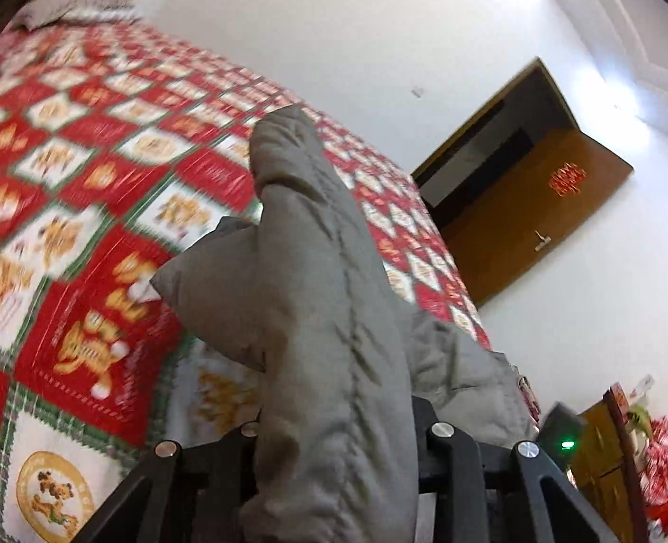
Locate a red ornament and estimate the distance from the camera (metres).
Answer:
(567, 179), 1.701 metres

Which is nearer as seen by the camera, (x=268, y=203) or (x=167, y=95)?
(x=268, y=203)

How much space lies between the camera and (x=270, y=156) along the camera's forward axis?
0.112 metres

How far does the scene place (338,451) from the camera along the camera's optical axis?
0.059 meters

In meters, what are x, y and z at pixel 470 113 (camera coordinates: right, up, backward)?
(1.002, 1.224, -1.803)

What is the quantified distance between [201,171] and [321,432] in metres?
0.309

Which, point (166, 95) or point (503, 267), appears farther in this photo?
point (503, 267)

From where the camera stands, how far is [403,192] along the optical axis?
85.7cm

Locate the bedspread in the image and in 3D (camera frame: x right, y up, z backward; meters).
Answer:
(119, 303), at (-0.137, -0.017, -0.149)

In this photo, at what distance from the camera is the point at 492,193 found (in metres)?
2.400

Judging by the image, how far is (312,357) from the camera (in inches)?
2.86

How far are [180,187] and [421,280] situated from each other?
39.8 centimetres

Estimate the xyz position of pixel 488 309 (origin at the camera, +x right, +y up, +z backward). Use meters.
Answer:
(1.215, -0.281, -2.068)

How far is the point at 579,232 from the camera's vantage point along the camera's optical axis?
5.189 ft

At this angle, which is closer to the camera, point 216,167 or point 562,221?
point 216,167

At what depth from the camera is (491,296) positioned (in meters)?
2.044

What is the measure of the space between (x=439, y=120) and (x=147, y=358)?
2.271 metres

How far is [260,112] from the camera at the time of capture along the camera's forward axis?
572mm

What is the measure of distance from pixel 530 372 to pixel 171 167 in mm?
2072

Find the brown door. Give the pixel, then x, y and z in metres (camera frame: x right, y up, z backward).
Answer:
[531, 219], at (1.560, 0.456, -1.926)
